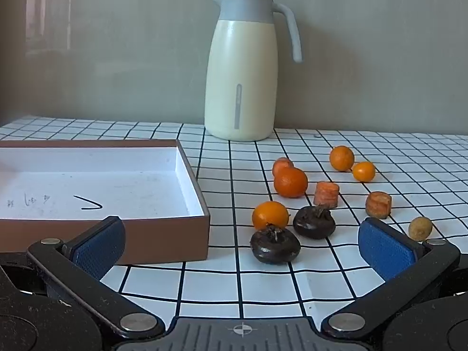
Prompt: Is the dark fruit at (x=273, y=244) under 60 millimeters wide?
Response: yes

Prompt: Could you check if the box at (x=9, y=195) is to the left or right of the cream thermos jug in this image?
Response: left

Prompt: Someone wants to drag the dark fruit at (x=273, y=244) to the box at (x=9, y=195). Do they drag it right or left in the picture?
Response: left

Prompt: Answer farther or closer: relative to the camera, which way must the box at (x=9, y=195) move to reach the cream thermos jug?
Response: farther

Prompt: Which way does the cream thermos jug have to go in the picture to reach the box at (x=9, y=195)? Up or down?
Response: down

